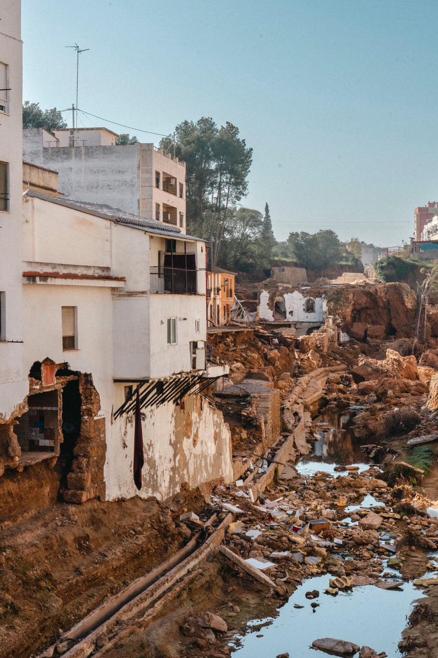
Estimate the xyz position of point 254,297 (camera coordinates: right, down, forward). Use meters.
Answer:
(3.34, -2.88, 71.88)

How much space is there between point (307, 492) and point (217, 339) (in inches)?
805

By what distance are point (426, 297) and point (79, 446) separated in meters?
58.8

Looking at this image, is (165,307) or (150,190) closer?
(165,307)

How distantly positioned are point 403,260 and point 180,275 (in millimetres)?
58495

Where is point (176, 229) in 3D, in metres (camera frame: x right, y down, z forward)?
(-1.59, -3.75, 29.24)

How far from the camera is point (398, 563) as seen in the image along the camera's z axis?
21706 mm

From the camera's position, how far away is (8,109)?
682 inches

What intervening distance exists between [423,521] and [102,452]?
11.3 metres

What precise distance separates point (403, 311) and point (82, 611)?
194 ft

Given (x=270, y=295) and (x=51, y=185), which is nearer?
(x=51, y=185)

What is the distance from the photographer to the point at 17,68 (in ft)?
57.7

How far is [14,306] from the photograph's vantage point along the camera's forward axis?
17.2 metres

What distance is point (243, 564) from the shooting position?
67.2 feet

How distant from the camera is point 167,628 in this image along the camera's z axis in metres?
17.1

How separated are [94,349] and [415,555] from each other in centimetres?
1093

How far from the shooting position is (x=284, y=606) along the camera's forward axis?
19.3 metres

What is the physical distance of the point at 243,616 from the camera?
61.4ft

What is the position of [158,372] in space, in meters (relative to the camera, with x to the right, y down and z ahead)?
(-1.66, 1.18, 21.17)

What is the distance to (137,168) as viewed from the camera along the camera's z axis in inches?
1442

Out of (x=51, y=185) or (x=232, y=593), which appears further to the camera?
(x=51, y=185)

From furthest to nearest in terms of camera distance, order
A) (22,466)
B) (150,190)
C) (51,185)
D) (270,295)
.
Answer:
(270,295)
(150,190)
(51,185)
(22,466)

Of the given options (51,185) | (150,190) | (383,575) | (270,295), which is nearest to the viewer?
(383,575)
